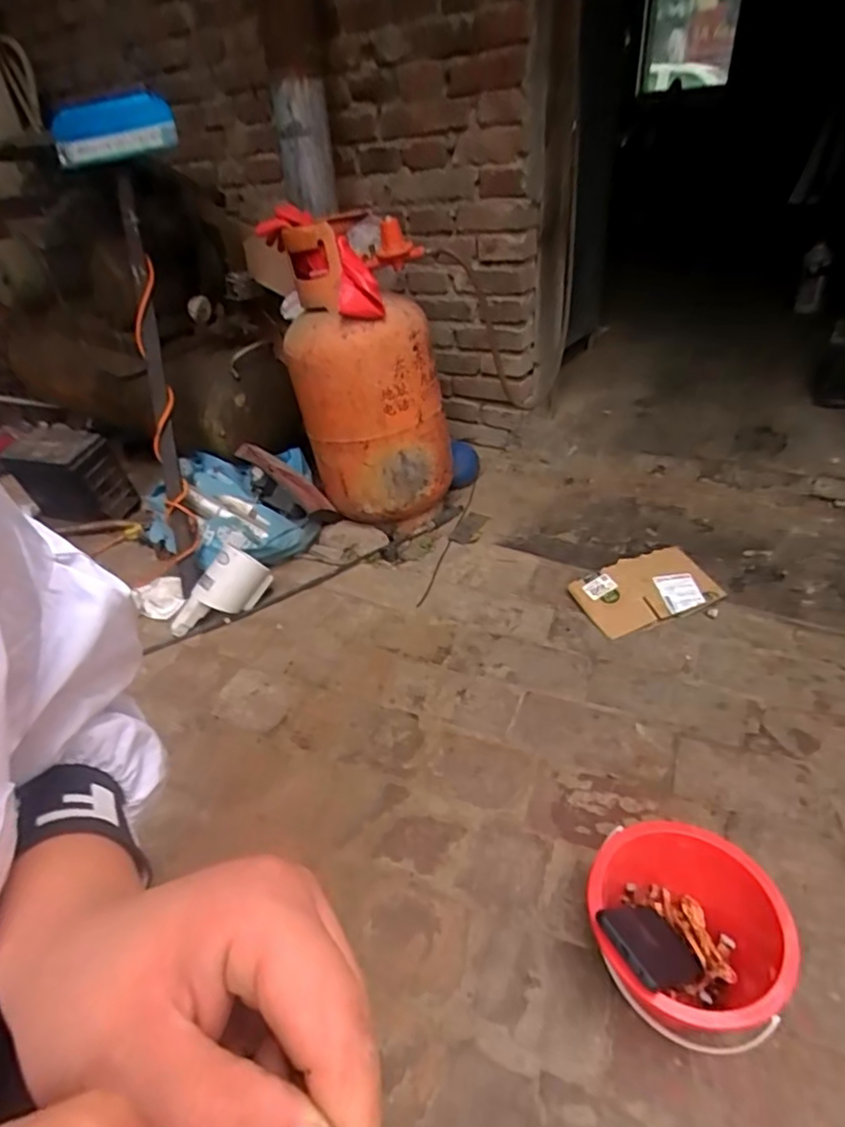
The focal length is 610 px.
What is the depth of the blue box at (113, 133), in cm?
128.2
